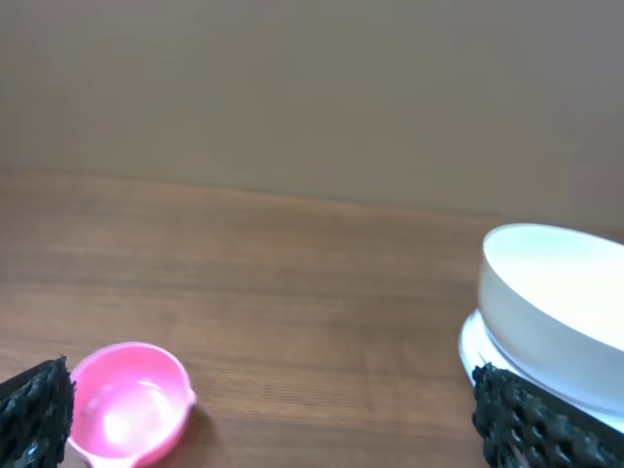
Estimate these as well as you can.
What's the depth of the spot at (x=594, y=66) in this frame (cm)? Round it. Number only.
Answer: 57
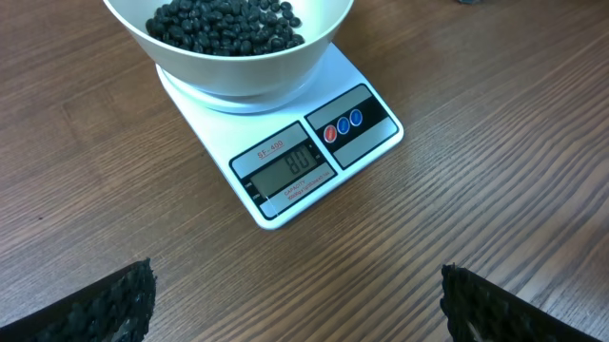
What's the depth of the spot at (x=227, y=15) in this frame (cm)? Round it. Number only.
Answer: 24
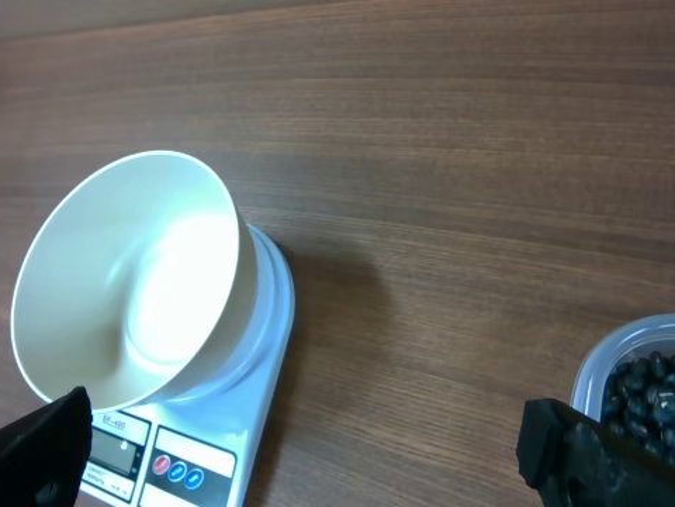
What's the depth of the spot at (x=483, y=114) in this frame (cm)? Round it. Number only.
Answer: 35
